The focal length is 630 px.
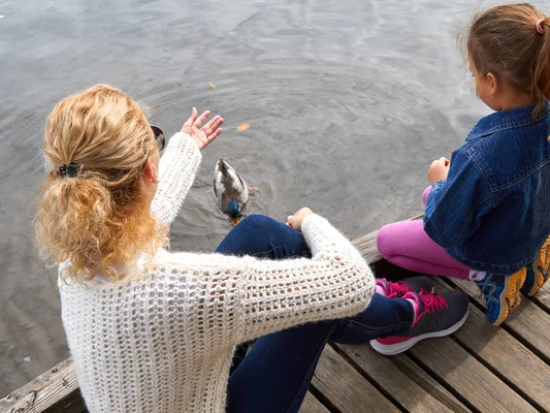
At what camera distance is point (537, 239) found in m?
2.12

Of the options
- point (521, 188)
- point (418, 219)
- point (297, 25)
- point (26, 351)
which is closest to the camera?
point (521, 188)

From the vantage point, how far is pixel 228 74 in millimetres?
5073

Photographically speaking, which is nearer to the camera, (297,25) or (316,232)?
(316,232)

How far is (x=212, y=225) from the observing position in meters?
3.95

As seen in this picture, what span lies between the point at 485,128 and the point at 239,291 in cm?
98

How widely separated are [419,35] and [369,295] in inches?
169

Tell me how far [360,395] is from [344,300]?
77 cm

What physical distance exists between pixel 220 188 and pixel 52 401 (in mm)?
1876

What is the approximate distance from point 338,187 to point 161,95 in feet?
5.43

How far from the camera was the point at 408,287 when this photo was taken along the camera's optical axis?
7.71ft

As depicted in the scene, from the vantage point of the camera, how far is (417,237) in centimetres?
240

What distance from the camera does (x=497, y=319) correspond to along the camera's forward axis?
7.82 ft

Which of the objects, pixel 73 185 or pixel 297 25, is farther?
pixel 297 25

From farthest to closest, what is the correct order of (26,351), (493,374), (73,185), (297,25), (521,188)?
(297,25), (26,351), (493,374), (521,188), (73,185)

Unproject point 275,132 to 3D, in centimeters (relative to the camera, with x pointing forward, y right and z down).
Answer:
(459, 0, -54)

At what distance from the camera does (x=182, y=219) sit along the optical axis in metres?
3.99

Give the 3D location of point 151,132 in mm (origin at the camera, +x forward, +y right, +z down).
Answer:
(1555, -306, -182)

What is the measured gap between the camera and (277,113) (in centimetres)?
475

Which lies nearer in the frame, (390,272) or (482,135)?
(482,135)

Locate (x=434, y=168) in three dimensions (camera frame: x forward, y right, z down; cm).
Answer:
(228, 58, -14)

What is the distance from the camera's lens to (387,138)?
4.57m

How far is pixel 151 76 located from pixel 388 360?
350cm
